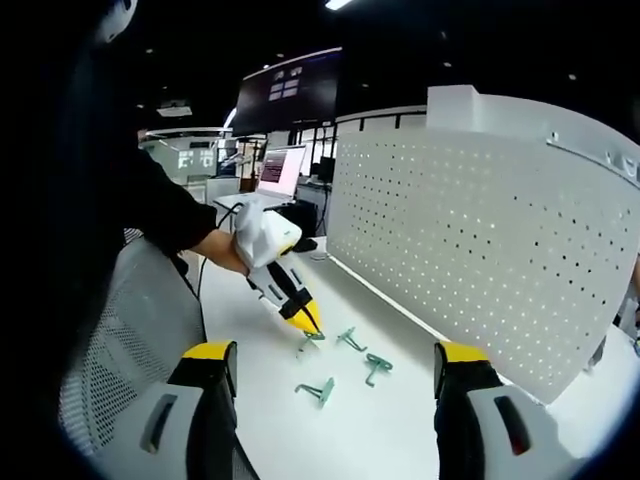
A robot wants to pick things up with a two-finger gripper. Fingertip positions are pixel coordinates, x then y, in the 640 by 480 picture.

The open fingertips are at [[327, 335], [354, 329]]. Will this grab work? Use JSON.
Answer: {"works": false, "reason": "slips"}

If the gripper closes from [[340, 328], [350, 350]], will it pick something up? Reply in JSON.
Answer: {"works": true}

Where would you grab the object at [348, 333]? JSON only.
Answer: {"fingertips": [[332, 345], [360, 331]]}

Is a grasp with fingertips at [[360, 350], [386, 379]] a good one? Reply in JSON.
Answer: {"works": true}

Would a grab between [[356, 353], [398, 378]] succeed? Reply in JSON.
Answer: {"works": true}

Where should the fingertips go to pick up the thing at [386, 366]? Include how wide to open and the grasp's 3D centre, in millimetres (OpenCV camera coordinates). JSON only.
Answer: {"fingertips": [[356, 360], [396, 373]], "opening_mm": 65, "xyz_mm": [67, 183, 274]}

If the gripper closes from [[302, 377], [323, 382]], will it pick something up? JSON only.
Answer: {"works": false, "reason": "misses"}

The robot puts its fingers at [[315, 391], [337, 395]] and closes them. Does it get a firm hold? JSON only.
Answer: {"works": true}

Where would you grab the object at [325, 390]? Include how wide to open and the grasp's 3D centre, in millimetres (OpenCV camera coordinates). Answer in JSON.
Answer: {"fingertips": [[315, 389], [338, 397]], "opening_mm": 31, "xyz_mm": [-6, 192, 225]}

